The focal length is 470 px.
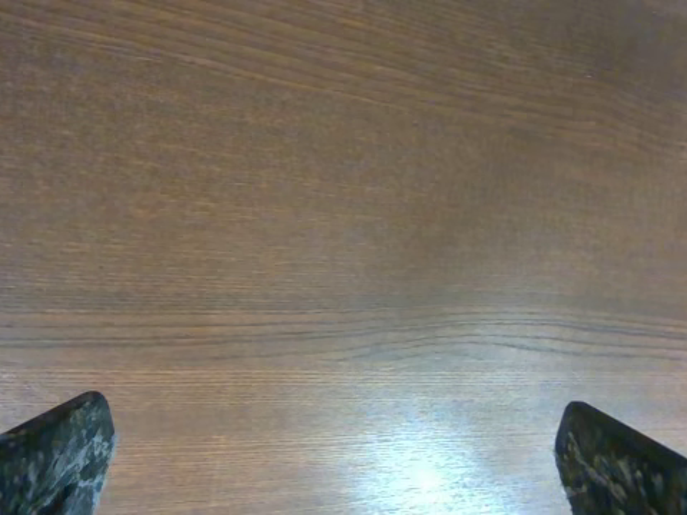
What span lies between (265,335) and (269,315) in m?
0.013

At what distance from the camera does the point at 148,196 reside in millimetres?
262

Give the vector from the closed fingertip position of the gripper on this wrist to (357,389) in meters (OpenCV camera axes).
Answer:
(0.010, 0.058, 0.226)

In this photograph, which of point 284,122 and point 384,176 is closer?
point 284,122

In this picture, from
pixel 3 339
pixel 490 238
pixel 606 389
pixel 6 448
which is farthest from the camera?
pixel 606 389

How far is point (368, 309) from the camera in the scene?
314 millimetres

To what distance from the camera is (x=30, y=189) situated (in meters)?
0.245

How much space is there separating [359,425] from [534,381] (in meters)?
0.147

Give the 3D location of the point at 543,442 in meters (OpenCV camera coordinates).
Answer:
(0.165, 0.153, 0.381)

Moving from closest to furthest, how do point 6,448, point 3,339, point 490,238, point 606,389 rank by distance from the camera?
point 6,448 < point 3,339 < point 490,238 < point 606,389

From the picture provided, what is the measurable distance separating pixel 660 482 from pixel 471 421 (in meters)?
0.306

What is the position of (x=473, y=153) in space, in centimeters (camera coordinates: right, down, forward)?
(8.9, -7.1, 31.8)

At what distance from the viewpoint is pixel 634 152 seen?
0.360m

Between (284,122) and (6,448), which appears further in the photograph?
(284,122)

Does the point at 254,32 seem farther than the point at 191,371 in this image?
No

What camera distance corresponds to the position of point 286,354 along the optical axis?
0.990 ft

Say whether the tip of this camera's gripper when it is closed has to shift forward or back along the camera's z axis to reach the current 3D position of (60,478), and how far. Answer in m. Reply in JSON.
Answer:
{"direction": "back", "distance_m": 0.017}

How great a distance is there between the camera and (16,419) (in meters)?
0.261

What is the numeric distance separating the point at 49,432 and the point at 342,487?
0.295 meters

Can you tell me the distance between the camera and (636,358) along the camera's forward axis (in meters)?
0.396

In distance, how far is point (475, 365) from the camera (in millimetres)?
348

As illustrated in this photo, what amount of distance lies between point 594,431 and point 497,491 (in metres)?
0.340

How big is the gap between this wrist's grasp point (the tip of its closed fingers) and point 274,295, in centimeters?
20.3

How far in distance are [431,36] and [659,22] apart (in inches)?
7.57

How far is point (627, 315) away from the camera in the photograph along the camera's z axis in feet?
1.265

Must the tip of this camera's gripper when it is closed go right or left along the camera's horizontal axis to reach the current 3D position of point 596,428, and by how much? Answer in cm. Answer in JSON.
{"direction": "right", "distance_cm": 4.7}

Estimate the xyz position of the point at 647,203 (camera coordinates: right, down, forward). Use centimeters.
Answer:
(24.6, -4.3, 37.2)
